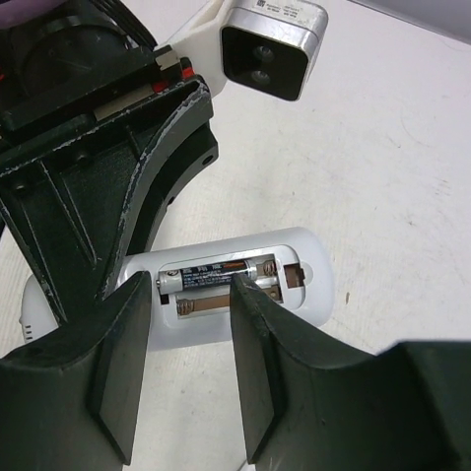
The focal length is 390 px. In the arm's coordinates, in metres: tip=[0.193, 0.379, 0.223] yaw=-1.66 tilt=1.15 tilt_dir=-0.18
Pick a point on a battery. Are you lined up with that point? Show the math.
Battery: at (215, 275)
Spot straight below the gripper: (181, 289)
Gap right in the picture ≈ 0.014 m
Gap up in the picture ≈ 0.006 m
Picture right, in the arm's axes = (cos(yaw), sin(yaw)) = (cos(-1.66), sin(-1.66)) = (-0.089, -0.996)
Picture up, in the arm's axes = (-sin(yaw), cos(yaw)) = (0.996, -0.089)
Move = gap right × picture right + gap up × picture up = 0.014 × (-0.089, -0.996) + 0.006 × (0.996, -0.089) = (0.005, -0.014) m
Goal = tip + move = (0.193, 0.379) + (0.005, -0.014) = (0.198, 0.365) m
Distance to move = √(0.005² + (-0.014)²) = 0.015 m
Lined up (within 0.02 m)? 0.015 < 0.02, so yes
